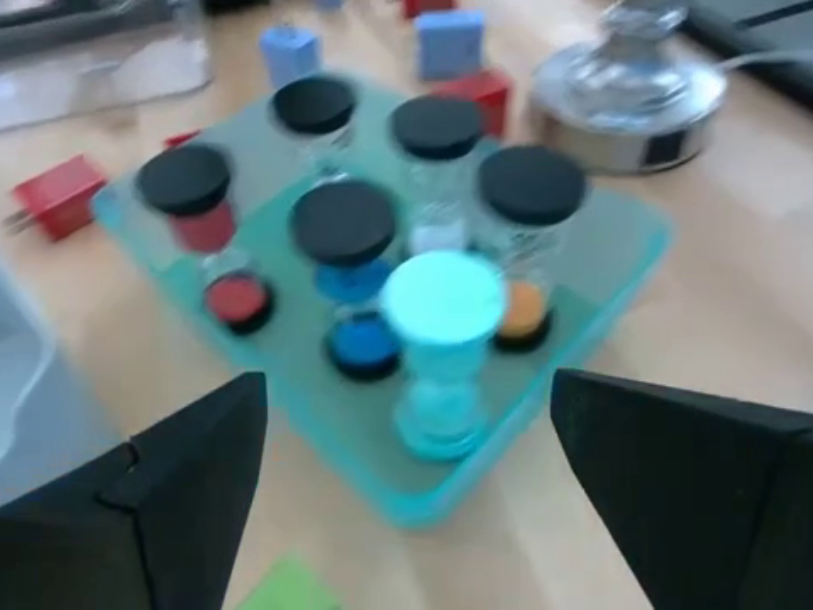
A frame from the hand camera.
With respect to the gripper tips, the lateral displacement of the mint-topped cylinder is 0.6 inches to the right.
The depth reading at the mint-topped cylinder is 7.4 inches.
